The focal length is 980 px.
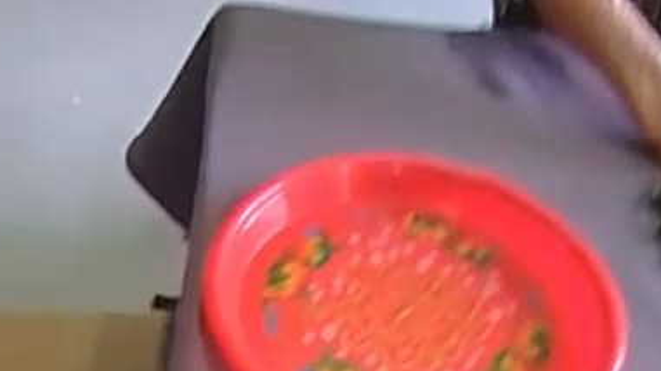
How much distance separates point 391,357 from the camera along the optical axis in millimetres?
556

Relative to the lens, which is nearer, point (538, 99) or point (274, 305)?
point (274, 305)

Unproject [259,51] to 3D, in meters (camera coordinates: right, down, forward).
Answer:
(-0.057, -0.107, 0.788)

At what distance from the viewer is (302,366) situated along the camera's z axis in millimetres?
541

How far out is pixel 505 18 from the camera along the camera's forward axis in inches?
33.69

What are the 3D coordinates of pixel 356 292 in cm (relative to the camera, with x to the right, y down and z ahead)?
(1.6, 6.5, 59.1)

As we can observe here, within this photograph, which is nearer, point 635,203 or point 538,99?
point 635,203

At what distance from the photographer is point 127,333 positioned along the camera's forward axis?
0.85m

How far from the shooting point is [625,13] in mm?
724

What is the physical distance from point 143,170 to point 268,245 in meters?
0.37

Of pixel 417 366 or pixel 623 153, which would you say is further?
pixel 623 153

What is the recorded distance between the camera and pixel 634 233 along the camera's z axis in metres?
0.67

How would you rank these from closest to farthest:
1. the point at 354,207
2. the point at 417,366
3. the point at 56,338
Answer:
the point at 417,366, the point at 354,207, the point at 56,338

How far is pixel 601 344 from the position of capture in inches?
21.44

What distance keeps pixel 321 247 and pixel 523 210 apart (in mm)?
135

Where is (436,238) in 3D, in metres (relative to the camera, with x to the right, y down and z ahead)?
(0.070, 0.035, 0.641)

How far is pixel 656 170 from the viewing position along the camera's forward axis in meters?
0.71

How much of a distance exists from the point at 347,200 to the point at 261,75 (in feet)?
0.56

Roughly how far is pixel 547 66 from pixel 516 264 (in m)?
0.26

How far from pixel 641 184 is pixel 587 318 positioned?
17.8 centimetres

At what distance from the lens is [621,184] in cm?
70.5

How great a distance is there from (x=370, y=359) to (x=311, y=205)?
13.2cm

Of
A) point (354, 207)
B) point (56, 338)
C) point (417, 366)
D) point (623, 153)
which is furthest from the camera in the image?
point (56, 338)
